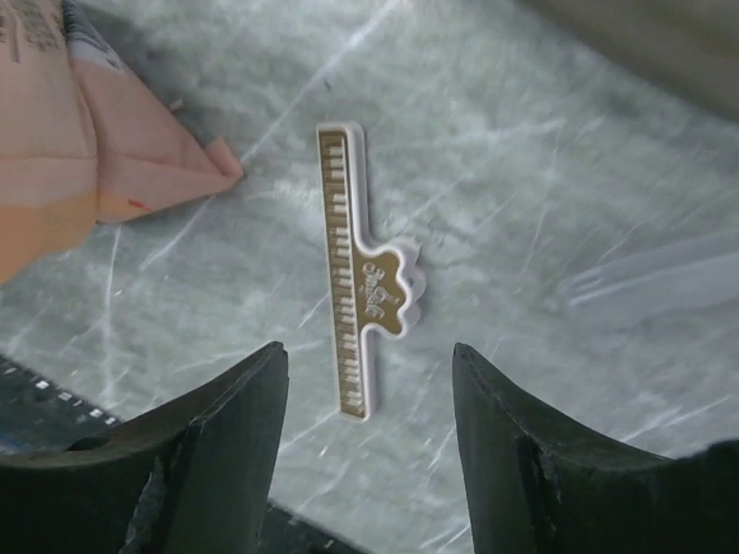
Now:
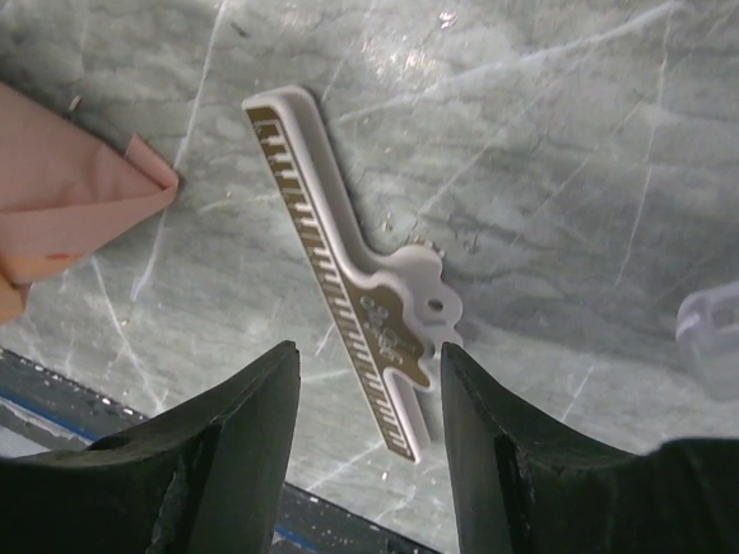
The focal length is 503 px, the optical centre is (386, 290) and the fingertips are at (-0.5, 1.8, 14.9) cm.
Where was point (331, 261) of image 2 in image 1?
[348, 238]
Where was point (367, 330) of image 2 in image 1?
[360, 292]
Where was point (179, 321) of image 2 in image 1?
[178, 293]
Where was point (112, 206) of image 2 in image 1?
[192, 175]
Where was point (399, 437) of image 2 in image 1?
[356, 394]
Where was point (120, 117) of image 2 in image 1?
[211, 122]
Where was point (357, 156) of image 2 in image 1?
[380, 173]
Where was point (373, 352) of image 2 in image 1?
[359, 312]
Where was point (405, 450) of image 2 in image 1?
[358, 407]
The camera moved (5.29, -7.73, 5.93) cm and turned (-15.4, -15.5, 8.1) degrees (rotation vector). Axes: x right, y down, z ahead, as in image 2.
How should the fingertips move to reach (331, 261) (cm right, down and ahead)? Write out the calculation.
Same point in image 1: (348, 238)
Lens distortion: small
Corrected for the turn = (348, 238) rotated by (15.4, 15.5, -8.1) degrees = (470, 88)
Disparity in y = 88 - 261 = -173 px
Pixels from centre = 88 - 290 = -202 px
Depth = (focal length · move down - pixels from centre · move ahead) / disparity = (503 · (-7.73) - (-202) · 5.93) / (-173) = (-3888.19 - (-1197.86)) / (-173) = -2690.33 / (-173) = 15.6 cm
Right of the camera = (x - centre x) · depth / focal length = (331 - 386) · 15.6 / 503 = -1.7 cm
Down from the camera = (y - centre y) · depth / focal length = (261 - 290) · 15.6 / 503 = -0.9 cm
From the fingertips = (right, down, depth) - fingertips = (-1.7, -0.9, 15.6) - (-0.5, 1.8, 14.9) = (-1.2, -2.7, 0.7) cm
Between the fingers? no
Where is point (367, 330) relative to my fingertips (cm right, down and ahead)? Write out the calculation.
Same point in image 1: (360, 292)
Lens distortion: small
Corrected for the turn = (360, 292) rotated by (15.4, 15.5, -8.1) degrees = (490, 145)
Disparity in y = 145 - 330 = -185 px
Pixels from centre = 145 - 290 = -145 px
Depth = (focal length · move down - pixels from centre · move ahead) / disparity = (503 · (-7.73) - (-145) · 5.93) / (-185) = (-3888.19 - (-859.85)) / (-185) = -3028.34 / (-185) = 16.4 cm
Right of the camera = (x - centre x) · depth / focal length = (367 - 386) · 16.4 / 503 = -0.6 cm
Down from the camera = (y - centre y) · depth / focal length = (330 - 290) · 16.4 / 503 = 1.3 cm
From the fingertips = (right, down, depth) - fingertips = (-0.6, 1.3, 16.4) - (-0.5, 1.8, 14.9) = (-0.1, -0.5, 1.5) cm
Between the fingers? maybe
